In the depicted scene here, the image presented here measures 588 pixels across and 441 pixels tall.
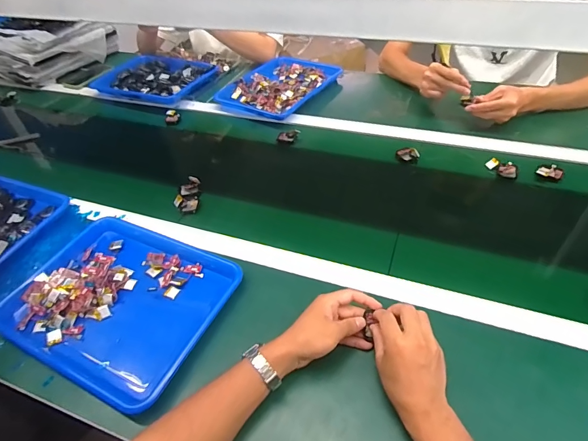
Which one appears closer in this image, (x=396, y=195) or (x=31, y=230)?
(x=31, y=230)

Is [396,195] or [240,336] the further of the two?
[396,195]

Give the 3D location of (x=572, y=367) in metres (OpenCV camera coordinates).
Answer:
(0.349, 0.184, 0.458)

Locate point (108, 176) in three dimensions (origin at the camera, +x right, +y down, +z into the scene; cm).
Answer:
(-71.6, -17.2, 147.1)

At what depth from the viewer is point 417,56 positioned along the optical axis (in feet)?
4.037

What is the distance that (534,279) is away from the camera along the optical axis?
0.577 metres

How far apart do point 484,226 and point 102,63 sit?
138.5cm

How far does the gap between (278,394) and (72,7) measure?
55.5cm

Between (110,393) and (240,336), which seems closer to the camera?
(110,393)

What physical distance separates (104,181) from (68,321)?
1013 mm

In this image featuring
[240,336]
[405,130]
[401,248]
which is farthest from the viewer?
[405,130]

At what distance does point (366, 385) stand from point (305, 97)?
2.419 feet

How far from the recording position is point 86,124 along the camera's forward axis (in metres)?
1.340

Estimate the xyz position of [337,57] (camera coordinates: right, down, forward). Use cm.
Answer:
(26.0, -97.4, 222.7)

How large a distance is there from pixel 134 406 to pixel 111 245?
1.019ft

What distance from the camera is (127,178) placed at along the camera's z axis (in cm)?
152.5

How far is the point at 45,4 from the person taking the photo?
1.551 ft

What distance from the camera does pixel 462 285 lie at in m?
0.622

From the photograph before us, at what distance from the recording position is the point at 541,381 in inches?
17.96

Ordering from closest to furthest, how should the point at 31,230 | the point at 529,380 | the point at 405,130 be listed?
1. the point at 529,380
2. the point at 31,230
3. the point at 405,130

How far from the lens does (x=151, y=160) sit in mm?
1554

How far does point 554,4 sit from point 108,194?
5.016 ft

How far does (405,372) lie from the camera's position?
1.348 ft
